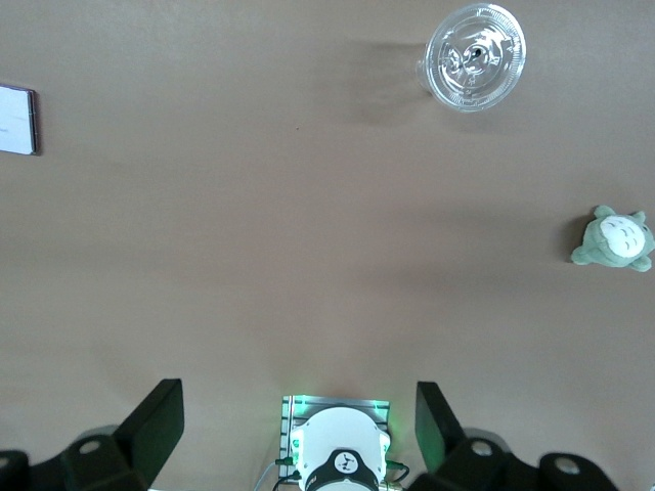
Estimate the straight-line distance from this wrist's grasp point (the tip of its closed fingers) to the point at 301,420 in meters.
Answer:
0.626

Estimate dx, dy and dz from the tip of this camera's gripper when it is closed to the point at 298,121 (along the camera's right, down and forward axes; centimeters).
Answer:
(-3.3, -23.2, 37.8)

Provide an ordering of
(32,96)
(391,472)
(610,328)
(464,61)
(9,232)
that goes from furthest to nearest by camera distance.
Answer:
(391,472), (610,328), (9,232), (32,96), (464,61)

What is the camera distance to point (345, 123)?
21.38 inches

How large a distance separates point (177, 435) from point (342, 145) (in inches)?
18.32

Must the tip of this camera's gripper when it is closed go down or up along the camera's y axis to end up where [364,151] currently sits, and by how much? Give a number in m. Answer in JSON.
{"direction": "up", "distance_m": 0.194}

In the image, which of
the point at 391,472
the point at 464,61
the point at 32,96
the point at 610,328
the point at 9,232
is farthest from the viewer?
the point at 391,472

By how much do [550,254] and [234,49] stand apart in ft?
1.797

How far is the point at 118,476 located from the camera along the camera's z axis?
0.305ft

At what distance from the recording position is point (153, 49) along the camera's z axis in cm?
50.8

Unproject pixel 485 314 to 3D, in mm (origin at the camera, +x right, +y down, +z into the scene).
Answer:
(257, 111, 652)

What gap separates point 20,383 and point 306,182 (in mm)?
624

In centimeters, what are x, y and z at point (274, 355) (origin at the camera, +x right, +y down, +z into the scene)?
(-9.5, 18.6, 67.8)

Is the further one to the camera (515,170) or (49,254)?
(49,254)

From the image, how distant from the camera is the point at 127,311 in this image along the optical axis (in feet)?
2.119

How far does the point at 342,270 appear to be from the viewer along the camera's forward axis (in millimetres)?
622

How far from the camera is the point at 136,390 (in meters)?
0.703

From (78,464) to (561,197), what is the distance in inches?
25.39

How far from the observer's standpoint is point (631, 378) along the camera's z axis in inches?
27.59

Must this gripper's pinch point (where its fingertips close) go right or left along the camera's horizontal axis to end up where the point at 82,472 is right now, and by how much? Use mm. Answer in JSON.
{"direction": "left", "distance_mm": 50}

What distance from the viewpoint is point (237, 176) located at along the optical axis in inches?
22.37

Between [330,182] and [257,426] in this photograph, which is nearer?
[330,182]

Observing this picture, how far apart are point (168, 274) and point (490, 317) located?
1.731ft

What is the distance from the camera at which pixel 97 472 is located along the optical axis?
9.6 cm

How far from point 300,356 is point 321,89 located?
1.405 feet

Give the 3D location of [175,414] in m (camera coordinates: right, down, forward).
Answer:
(-0.057, 0.062, 0.144)

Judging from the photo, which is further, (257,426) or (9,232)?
(257,426)
